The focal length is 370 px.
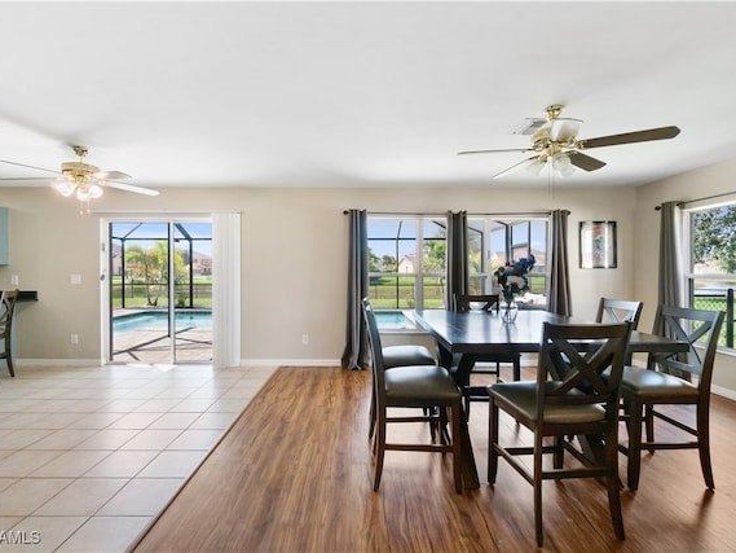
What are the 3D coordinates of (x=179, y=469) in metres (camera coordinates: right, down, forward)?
(-1.14, 1.16, 2.22)

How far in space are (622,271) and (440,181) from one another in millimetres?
2621

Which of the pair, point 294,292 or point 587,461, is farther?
point 294,292

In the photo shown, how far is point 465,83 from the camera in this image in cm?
212

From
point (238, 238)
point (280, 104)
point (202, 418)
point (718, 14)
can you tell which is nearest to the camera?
point (718, 14)

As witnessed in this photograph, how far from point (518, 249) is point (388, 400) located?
3.45 meters

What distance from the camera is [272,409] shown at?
3186 millimetres

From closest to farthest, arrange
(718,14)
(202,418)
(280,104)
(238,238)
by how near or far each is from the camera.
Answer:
(718,14)
(280,104)
(202,418)
(238,238)

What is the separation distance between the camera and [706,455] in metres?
2.01

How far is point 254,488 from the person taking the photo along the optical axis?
202 centimetres

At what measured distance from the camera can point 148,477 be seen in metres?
2.14

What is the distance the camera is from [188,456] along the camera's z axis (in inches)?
93.5

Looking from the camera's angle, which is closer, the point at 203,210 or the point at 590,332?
the point at 590,332

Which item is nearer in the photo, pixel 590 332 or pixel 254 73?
pixel 590 332

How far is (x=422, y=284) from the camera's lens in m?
4.83

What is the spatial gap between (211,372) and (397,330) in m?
2.31

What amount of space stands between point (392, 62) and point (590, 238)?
3.92 meters

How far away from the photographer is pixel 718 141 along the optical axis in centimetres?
305

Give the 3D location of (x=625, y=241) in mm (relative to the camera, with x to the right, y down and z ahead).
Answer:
(3256, -443, 4701)

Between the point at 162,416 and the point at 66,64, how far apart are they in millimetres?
2540

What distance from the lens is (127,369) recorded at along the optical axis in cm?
447

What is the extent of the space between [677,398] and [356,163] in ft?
9.84

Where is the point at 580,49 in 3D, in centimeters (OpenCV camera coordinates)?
(103, -110, 180)
